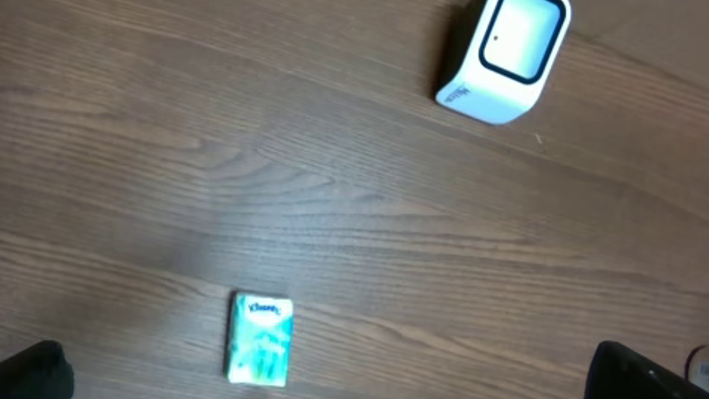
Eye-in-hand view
camera-to-pixel x=262, y=178 distance	0.454 m
farther from lens, pixel x=148, y=160 or pixel x=312, y=41	Pixel x=312, y=41
distance camera to pixel x=322, y=327	0.461 m
pixel x=705, y=12 distance from lens	0.529 m
